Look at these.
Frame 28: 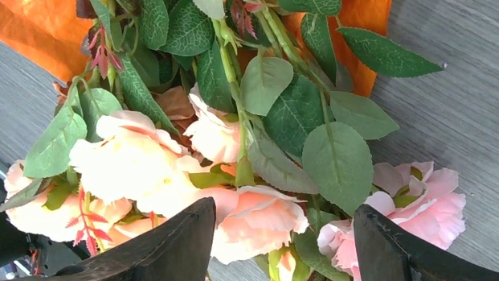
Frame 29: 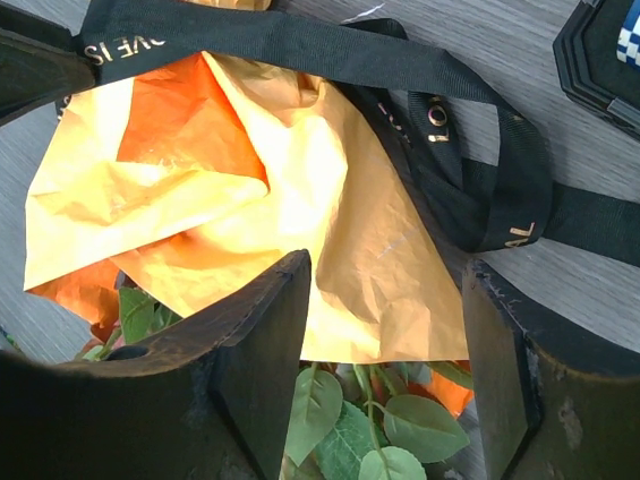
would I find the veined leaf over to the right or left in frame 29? right
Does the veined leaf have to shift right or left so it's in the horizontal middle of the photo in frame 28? left
